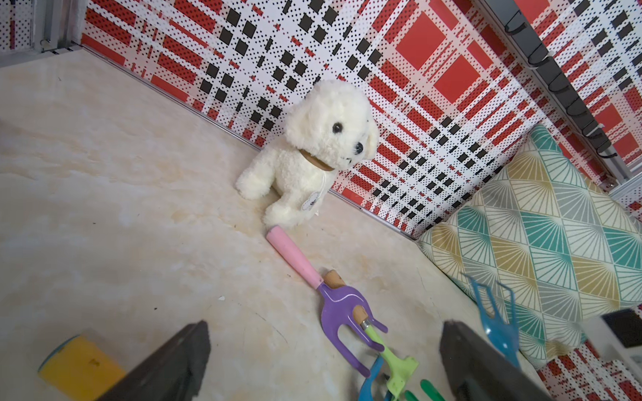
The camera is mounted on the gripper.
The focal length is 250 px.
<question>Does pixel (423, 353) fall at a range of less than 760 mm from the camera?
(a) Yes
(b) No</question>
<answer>a</answer>
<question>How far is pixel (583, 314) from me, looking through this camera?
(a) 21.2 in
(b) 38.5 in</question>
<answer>a</answer>
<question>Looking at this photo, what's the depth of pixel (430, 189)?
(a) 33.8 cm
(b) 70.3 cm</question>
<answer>b</answer>
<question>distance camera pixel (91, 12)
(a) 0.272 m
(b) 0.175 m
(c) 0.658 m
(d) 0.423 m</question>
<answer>d</answer>
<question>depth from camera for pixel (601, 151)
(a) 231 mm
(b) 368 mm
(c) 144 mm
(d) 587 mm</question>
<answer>d</answer>
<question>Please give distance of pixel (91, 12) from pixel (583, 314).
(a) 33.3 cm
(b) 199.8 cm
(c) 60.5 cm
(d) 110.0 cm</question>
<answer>d</answer>
